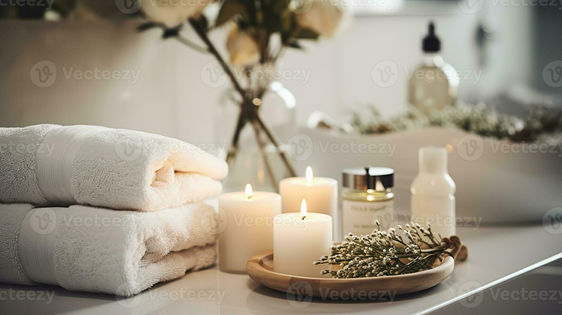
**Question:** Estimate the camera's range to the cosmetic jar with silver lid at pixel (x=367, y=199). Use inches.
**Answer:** 36.3

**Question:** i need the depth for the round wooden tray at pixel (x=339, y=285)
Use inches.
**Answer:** 29.5

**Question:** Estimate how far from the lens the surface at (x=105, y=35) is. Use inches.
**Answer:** 39.1

